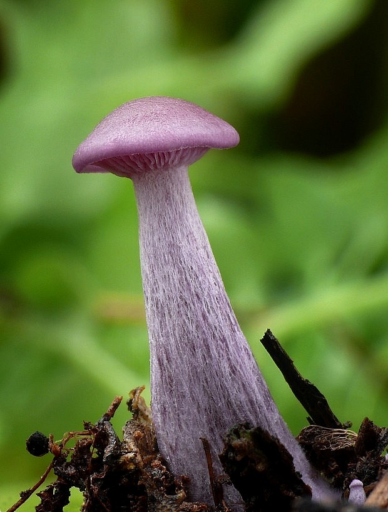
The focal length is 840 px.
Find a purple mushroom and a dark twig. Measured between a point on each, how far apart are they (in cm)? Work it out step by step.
Purple mushroom: at (185, 290), depth ≈ 13.9 cm
Dark twig: at (300, 385), depth ≈ 14.0 cm
Offset in the image plane ≈ 2.5 cm
Depth offset = 14.0 - 13.9 = 0.1 cm
Total distance = sqrt(offset in the image plane^2 + depth offset^2) = sqrt(2.5^2 + 0.1^2) = 2.5 cm
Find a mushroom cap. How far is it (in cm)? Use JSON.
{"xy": [151, 136], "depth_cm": 12.6}
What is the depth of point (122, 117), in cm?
13.1
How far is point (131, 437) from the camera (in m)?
0.138
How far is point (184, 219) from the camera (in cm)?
14.0
